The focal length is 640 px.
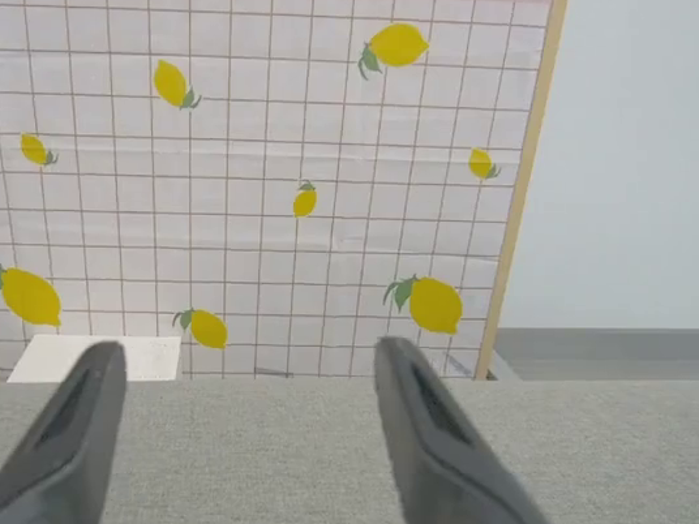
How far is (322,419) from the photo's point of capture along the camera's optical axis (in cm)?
38.1

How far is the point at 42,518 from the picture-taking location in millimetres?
68

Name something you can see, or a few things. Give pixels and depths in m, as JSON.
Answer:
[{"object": "lemon-print panel", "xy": [48, 155], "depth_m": 0.776}]

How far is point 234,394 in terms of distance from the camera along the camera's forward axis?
40.2cm

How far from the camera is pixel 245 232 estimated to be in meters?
0.869

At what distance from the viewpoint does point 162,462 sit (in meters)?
0.319

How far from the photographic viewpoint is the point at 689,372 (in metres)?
1.307

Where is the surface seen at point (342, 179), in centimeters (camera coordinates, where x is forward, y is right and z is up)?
(87.0, -1.2, 11.1)

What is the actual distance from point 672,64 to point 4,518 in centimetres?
120.6

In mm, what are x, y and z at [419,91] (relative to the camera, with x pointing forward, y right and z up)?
(852, 84, 215)

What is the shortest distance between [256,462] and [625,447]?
21.3 cm

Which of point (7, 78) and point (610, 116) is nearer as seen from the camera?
point (7, 78)

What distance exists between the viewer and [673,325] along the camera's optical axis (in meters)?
1.283

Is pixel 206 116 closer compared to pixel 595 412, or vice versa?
pixel 595 412

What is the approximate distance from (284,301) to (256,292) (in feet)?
0.147

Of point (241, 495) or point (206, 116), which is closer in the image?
point (241, 495)

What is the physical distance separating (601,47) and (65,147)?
809mm

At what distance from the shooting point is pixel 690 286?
1256mm
